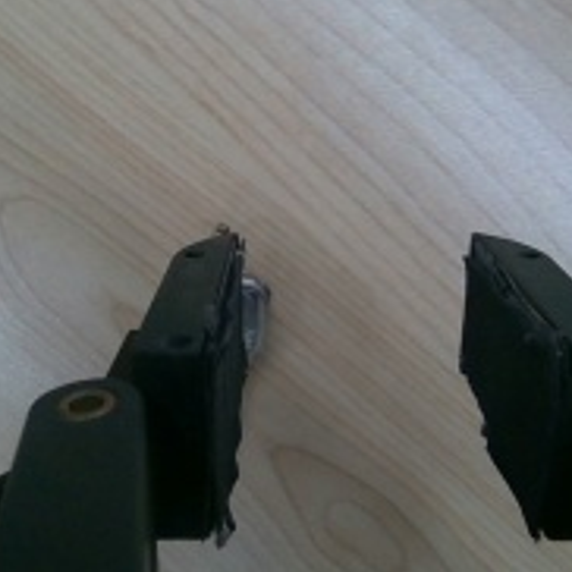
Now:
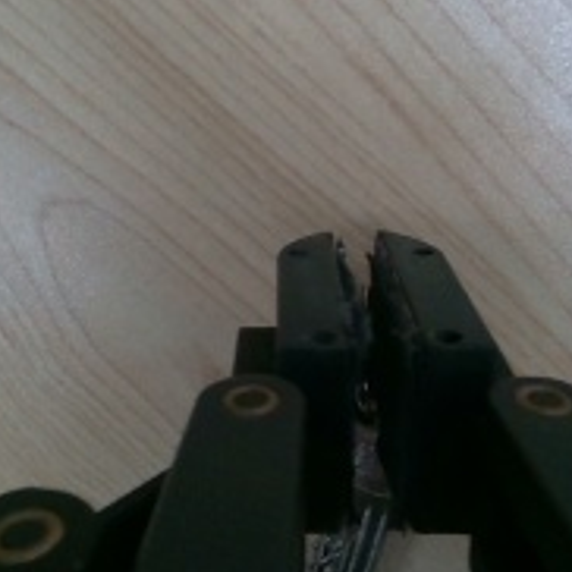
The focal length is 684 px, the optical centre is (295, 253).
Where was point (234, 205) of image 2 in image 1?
[126, 192]
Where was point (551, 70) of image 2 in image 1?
[311, 93]
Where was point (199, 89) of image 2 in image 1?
[100, 120]
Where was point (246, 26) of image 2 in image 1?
[128, 80]
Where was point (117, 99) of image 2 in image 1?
[49, 129]
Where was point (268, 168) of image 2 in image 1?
[146, 166]
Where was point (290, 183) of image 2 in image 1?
[161, 174]
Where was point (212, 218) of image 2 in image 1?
[112, 201]
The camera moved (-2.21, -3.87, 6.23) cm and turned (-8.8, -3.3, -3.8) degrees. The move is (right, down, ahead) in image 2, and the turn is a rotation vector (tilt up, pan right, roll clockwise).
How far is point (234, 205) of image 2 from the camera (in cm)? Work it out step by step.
Match in image 1: (126, 192)
Lens distortion: small
With the camera's turn undone = (126, 192) rotated by (8.8, 3.3, 3.8) degrees = (171, 75)
Disparity in y = 75 - 205 = -130 px
Pixels from centre = 75 - 253 = -178 px
Depth = (focal length × move down - pixels from centre × move ahead) / disparity = (684 × (-3.87) - (-178) × 6.23) / (-130) = (-2647.08 - (-1108.94)) / (-130) = -1538.14 / (-130) = 11.8 cm
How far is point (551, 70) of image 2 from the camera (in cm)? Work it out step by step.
Match in image 1: (311, 93)
Lens distortion: small
With the camera's turn undone = (311, 93) rotated by (8.8, 3.3, 3.8) degrees = (367, -21)
Disparity in x = 367 - 551 = -184 px
Pixels from centre = 367 - 295 = 72 px
Depth = (focal length × move right - pixels from centre × move ahead) / disparity = (684 × (-2.21) - 72 × 6.23) / (-184) = (-1511.64 - 448.56) / (-184) = -1960.2 / (-184) = 10.7 cm
